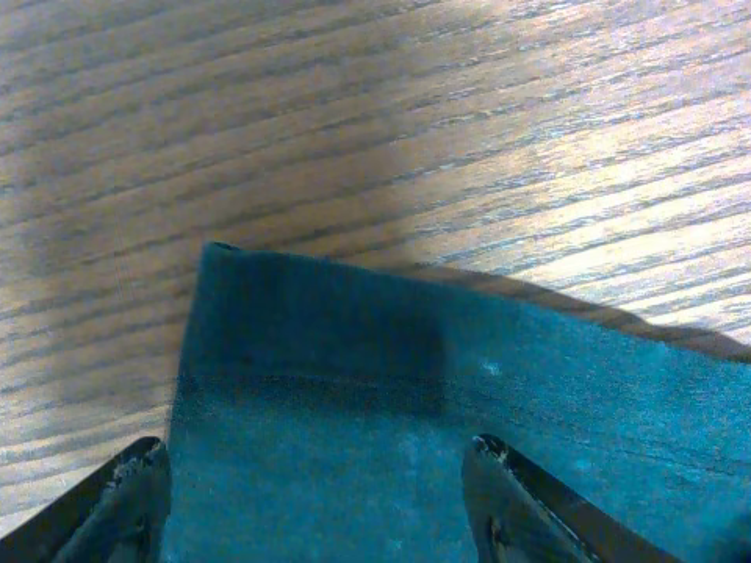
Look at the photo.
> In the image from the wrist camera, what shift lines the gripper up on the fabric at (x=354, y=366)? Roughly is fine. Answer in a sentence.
Adjust 1 centimetre to the right and 1 centimetre up.
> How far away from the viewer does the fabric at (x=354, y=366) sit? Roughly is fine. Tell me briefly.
About 11 centimetres.
